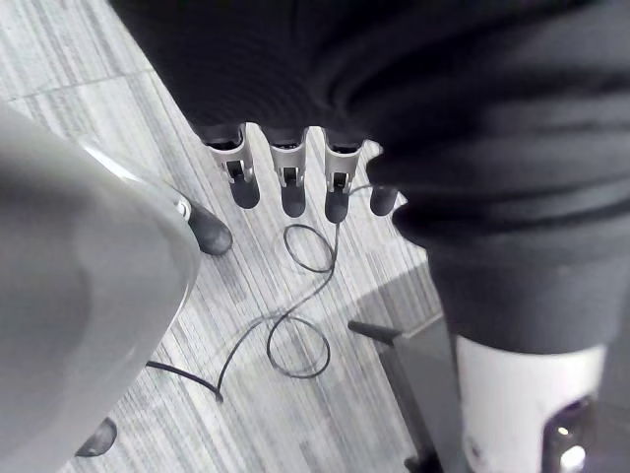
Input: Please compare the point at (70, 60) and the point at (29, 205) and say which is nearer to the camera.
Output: the point at (29, 205)
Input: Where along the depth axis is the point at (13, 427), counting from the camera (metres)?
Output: 0.111 metres
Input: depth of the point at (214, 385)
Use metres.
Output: 0.586 metres
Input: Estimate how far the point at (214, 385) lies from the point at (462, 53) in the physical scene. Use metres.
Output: 0.662 metres
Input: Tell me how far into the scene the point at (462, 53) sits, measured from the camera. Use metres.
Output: 0.043 metres
